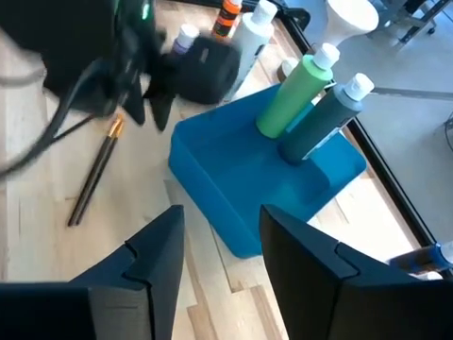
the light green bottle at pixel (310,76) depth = 40.7 centimetres
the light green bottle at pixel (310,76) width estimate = 4.7 centimetres
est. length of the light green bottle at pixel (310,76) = 16.2 centimetres
